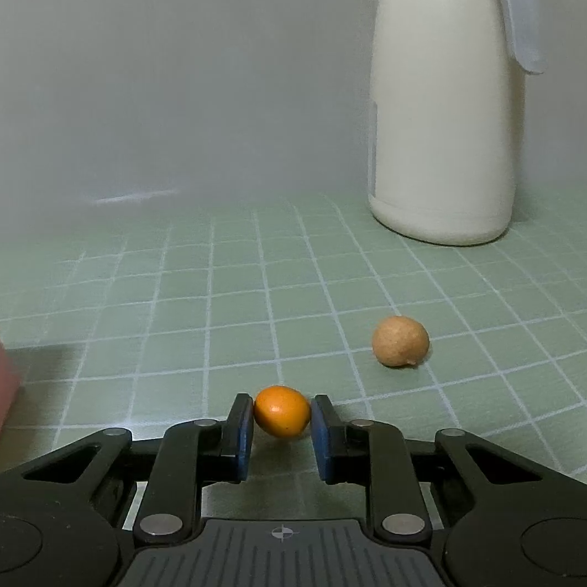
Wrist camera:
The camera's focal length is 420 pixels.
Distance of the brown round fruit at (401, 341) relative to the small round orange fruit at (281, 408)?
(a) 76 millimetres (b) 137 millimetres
(a) 76 millimetres
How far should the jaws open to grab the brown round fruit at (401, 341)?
29 millimetres
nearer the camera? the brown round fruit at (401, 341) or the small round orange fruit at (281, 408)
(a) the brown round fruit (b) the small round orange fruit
(b) the small round orange fruit
